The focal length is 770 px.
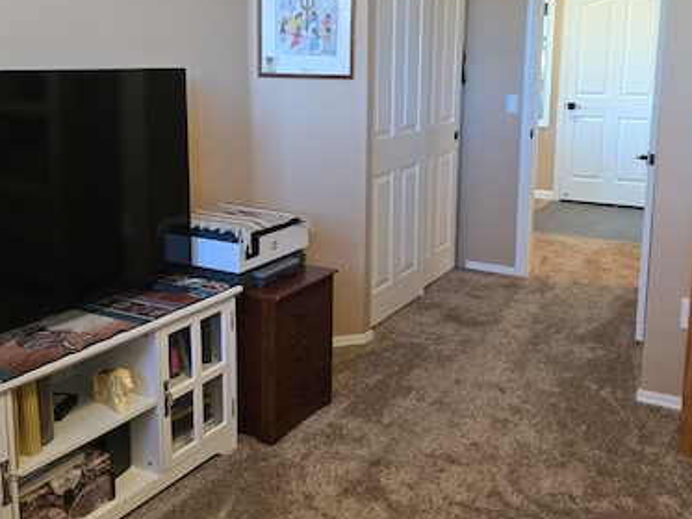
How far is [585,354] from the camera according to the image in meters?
3.75

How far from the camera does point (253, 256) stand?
2772mm

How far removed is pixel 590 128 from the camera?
7.49 metres

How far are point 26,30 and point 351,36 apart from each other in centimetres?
152

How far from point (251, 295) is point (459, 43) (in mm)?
2611

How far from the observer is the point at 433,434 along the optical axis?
9.70 ft

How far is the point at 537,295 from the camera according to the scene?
183 inches

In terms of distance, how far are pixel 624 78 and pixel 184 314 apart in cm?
600

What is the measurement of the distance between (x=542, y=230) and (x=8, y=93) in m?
5.10

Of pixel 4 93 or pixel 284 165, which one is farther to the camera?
pixel 284 165

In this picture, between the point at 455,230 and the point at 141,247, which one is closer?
the point at 141,247

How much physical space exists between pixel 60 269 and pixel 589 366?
2.43 metres

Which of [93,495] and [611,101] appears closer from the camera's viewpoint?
[93,495]

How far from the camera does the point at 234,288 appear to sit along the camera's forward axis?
269 cm

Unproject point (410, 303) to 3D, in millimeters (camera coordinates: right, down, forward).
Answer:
(374, 245, 4465)

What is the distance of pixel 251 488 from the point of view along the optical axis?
2590 millimetres

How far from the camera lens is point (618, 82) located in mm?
7246

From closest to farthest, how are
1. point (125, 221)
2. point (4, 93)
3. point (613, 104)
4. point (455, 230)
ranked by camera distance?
point (4, 93) < point (125, 221) < point (455, 230) < point (613, 104)

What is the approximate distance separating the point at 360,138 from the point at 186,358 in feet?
4.70

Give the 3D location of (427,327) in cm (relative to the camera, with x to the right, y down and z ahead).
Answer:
(43, 35, 410)

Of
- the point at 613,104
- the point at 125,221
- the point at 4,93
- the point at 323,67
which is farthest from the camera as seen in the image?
the point at 613,104

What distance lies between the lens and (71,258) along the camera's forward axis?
90.1 inches

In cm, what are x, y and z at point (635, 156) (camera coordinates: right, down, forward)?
(277, -99, 729)
